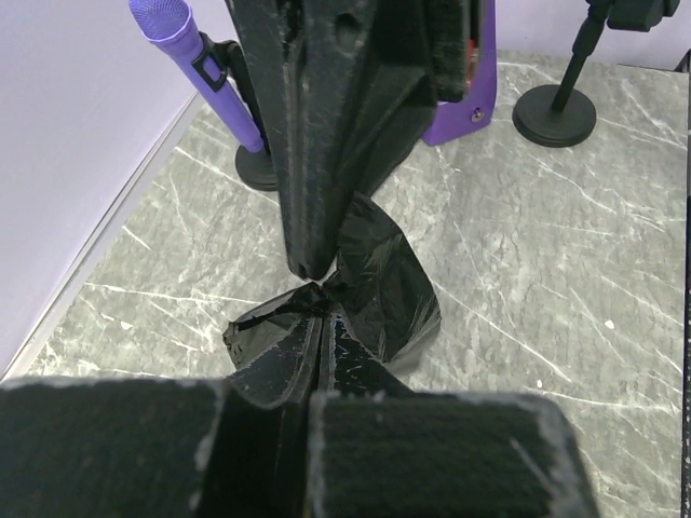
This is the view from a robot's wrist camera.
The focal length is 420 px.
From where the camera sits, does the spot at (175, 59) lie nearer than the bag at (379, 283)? no
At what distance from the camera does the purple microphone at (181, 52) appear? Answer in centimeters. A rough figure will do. 39 cm from the camera.
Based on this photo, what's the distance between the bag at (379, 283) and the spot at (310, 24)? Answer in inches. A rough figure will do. ~4 in
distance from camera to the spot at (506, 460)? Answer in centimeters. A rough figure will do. 3 cm.
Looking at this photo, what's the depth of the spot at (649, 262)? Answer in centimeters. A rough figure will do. Around 49 cm.
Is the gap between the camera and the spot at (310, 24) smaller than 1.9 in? no
